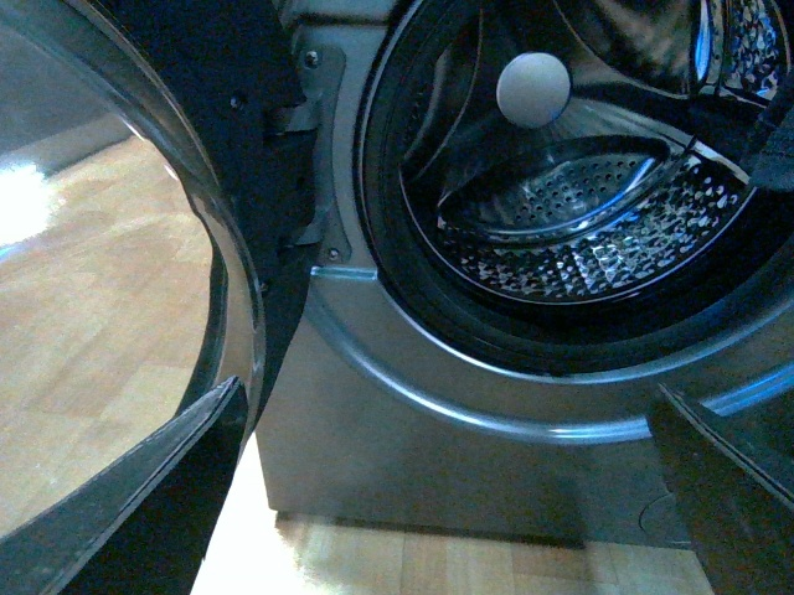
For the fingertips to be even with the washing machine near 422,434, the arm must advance 29.3 centimetres.
